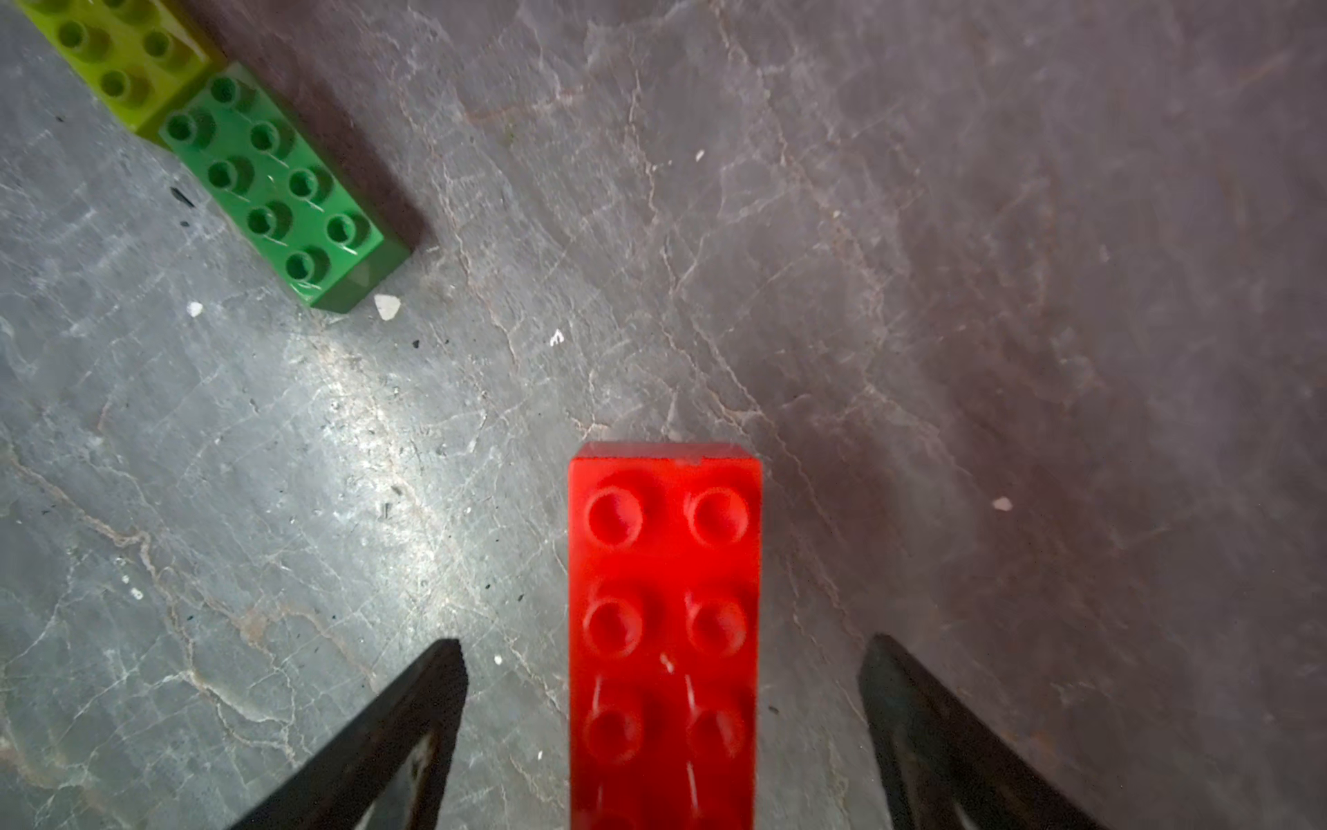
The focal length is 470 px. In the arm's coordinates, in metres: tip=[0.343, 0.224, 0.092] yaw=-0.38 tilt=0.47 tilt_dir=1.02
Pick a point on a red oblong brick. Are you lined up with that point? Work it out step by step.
Red oblong brick: pixel (664, 611)
Where the gripper would land: (659, 671)
Offset right in the image ≈ -0.001 m
Offset up in the image ≈ 0.020 m
Image right, in the arm's axes = (cos(yaw), sin(yaw)) = (cos(-0.38), sin(-0.38)) = (0.929, -0.371)
Image up, in the arm's axes = (-sin(yaw), cos(yaw)) = (0.371, 0.929)
Move = offset right × image right + offset up × image up = -0.001 × (0.929, -0.371) + 0.020 × (0.371, 0.929) = (0.006, 0.019) m
Goal = tip + move = (0.343, 0.224) + (0.006, 0.019) = (0.349, 0.243) m
Length of the move = √(0.006² + 0.019²) = 0.01992 m
Lined up (within 0.02 m)? 0.01992 < 0.02, so yes
